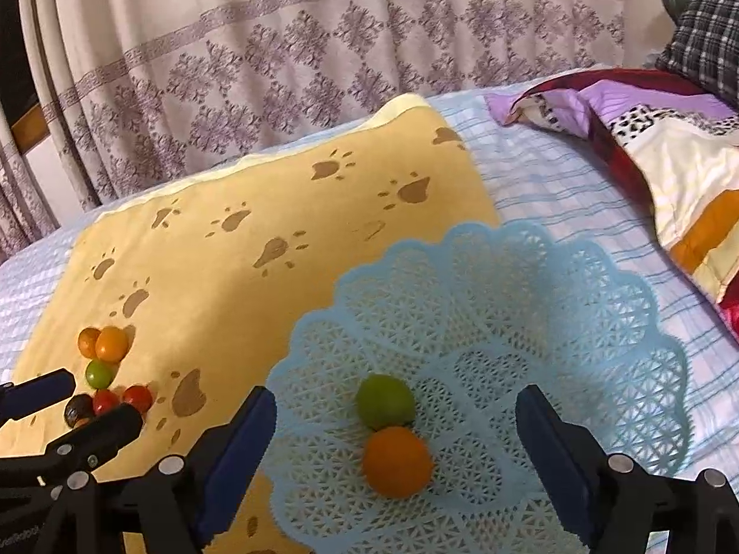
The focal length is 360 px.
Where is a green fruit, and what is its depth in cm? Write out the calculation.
Location: (385, 409)
Endpoints: (354, 405), (414, 396)
Size in the image = √((414 - 354)² + (405 - 396)²) = 61 px
Actual size ≈ 3.4 cm
Distance = focal length · actual size / size in the image = 360 · 3.4 / 61 = 20.1 cm
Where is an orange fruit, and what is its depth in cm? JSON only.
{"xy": [397, 462], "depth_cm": 16.1}
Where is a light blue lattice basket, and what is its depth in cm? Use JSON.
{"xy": [515, 323], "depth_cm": 21.6}
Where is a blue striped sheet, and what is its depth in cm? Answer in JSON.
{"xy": [573, 193], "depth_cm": 32.7}
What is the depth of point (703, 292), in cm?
19.2
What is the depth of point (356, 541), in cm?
14.2
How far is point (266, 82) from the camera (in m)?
0.717
